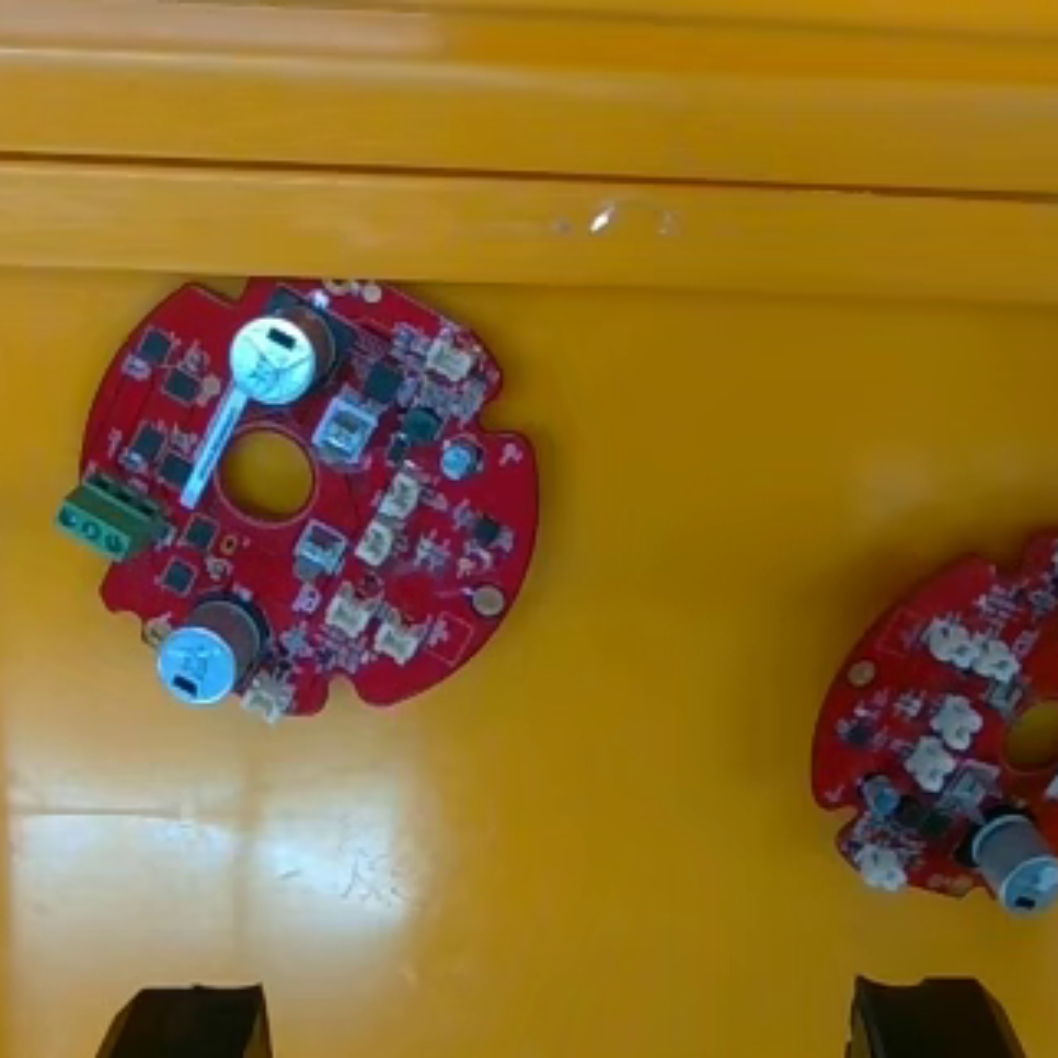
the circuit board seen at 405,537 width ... 90 millimetres
